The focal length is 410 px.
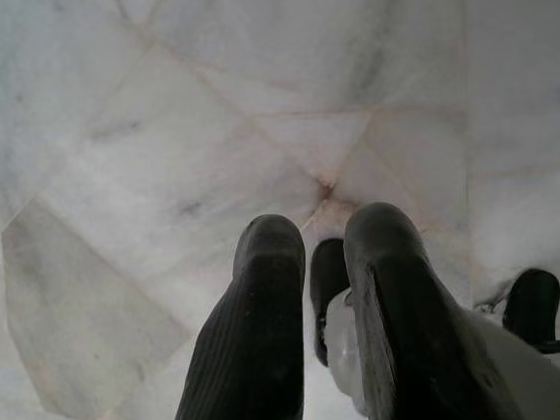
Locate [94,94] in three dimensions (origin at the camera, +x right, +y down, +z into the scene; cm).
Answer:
(-29.0, -18.0, 65.0)

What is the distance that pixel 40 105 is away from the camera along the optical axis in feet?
2.163

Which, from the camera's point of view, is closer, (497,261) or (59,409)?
(497,261)

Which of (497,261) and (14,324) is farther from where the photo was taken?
(14,324)

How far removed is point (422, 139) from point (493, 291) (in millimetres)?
257

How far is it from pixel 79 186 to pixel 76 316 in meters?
0.208

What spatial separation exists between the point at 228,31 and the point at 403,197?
1.202ft

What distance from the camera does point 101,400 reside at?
666mm

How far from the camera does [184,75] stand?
0.636 m

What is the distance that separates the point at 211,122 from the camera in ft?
2.084

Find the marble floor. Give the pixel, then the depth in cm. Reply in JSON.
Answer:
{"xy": [174, 125], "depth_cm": 64.1}

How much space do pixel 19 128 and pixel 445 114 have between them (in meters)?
0.665

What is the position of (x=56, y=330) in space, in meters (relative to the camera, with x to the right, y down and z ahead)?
(-0.359, 0.194, 0.670)

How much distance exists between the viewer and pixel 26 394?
676mm

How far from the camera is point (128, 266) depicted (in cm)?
65.8

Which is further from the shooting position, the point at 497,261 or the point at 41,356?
the point at 41,356

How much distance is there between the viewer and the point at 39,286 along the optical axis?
0.671 m

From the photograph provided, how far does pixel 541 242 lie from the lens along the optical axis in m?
0.600
